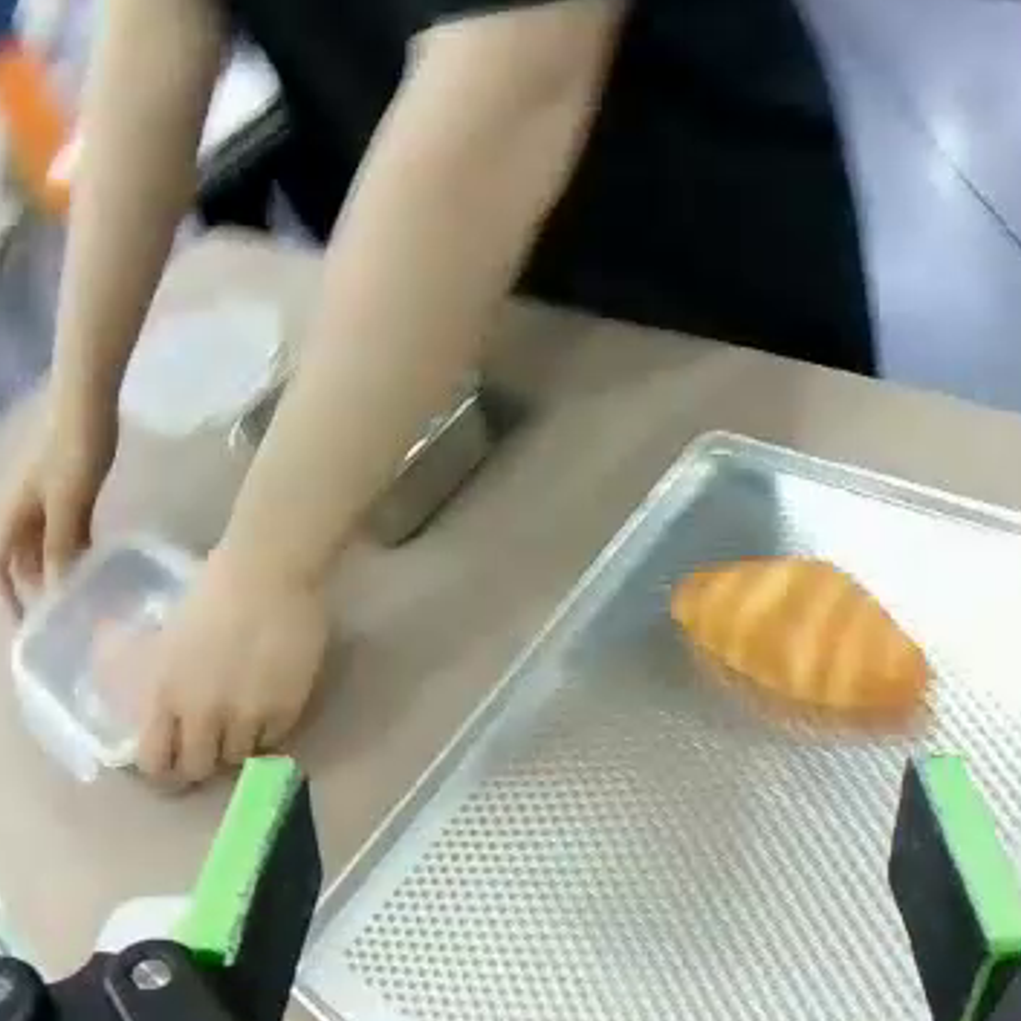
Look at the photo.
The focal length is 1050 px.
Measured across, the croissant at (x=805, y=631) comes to 6.6cm.
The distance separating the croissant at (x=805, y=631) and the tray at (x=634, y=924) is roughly 15.6cm.
